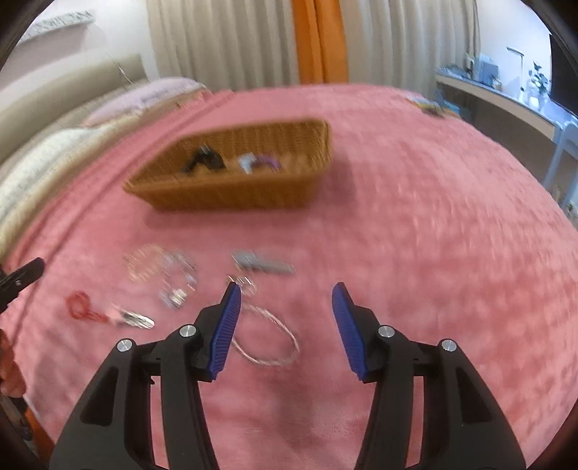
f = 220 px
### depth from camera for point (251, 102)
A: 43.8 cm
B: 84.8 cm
B

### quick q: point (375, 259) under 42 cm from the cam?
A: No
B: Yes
B

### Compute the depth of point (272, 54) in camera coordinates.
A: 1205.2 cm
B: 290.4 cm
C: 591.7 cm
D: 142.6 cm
D

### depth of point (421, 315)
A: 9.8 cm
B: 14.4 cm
B

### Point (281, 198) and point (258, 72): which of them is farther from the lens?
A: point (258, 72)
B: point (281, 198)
A

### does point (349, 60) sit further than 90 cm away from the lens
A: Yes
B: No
A

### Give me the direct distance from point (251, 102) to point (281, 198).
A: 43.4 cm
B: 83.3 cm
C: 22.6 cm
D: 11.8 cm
B

